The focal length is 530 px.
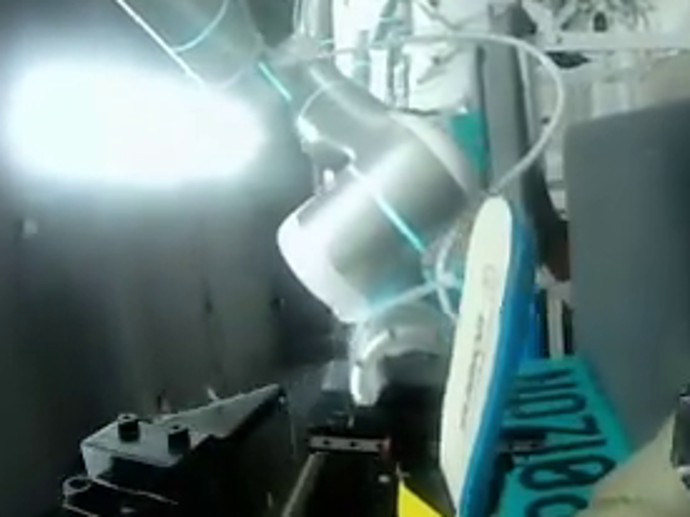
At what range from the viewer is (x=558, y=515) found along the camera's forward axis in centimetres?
42.2

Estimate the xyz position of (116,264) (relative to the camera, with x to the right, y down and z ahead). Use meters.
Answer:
(-1.368, 0.061, 2.945)

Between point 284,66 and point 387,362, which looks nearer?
point 387,362

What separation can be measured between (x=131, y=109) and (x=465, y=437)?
3.09 meters

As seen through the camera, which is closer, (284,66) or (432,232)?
(432,232)

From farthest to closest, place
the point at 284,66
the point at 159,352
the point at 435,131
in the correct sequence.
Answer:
the point at 159,352 → the point at 284,66 → the point at 435,131

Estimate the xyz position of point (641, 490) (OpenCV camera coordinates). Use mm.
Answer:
(150, 131, 234)

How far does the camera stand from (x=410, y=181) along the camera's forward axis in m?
0.42

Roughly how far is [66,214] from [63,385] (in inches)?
34.04

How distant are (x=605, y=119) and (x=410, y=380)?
371mm

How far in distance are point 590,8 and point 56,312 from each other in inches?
125.14

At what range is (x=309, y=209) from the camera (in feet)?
1.46

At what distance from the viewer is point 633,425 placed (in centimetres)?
47.3

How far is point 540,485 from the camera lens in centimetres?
47.3

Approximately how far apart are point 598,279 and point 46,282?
8.443 feet

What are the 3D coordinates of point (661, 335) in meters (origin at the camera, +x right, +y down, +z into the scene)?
(0.264, 0.071, 0.390)

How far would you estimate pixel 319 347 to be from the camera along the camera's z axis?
17.199ft

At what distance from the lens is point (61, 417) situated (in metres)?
2.36

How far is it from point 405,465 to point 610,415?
1.412ft

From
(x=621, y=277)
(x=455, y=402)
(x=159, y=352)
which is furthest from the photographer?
(x=159, y=352)

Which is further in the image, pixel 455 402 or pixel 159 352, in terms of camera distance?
pixel 159 352

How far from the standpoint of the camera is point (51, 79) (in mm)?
2302

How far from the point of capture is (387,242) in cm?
42.5
